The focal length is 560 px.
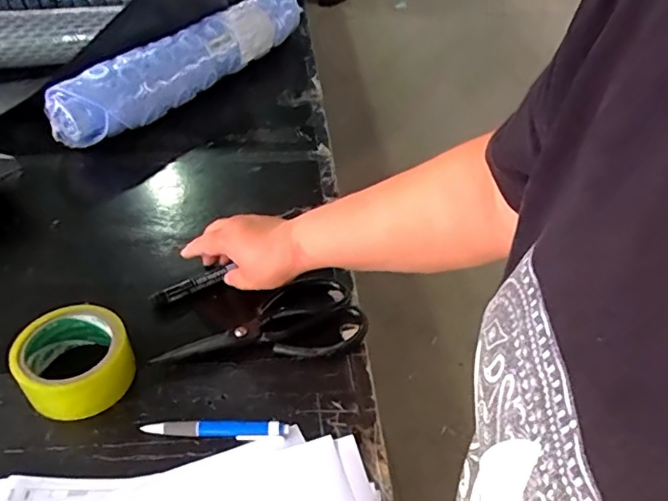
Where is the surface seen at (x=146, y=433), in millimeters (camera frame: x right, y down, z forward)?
(-163, 159, 467)

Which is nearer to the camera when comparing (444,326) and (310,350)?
(310,350)

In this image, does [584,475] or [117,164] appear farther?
[117,164]

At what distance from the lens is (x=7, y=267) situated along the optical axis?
0.608 m

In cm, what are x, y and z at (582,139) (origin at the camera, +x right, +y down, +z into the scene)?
(11.2, -4.9, 26.0)

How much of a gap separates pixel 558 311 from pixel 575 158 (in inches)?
2.91

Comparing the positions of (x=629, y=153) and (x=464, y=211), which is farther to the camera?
(x=464, y=211)

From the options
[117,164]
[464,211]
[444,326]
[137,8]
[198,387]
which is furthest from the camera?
[444,326]

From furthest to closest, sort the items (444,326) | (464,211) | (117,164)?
(444,326) → (117,164) → (464,211)

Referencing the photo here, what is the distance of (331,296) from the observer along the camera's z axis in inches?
23.86

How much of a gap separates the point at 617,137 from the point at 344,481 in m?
0.334

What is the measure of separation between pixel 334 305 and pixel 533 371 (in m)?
0.359

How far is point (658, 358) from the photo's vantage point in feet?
0.603

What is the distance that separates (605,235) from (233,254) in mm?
378

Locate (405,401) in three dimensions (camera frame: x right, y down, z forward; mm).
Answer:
(187, 404, 1457)

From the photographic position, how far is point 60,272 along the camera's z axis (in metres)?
0.610

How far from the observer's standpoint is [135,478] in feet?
1.424

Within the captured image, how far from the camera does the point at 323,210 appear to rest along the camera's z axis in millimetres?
533

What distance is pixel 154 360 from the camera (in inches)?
20.49

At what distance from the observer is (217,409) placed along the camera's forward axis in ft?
1.614

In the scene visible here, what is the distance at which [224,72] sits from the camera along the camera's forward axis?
0.947 m

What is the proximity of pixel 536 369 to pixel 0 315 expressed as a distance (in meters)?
0.517

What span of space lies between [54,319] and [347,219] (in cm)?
29.0
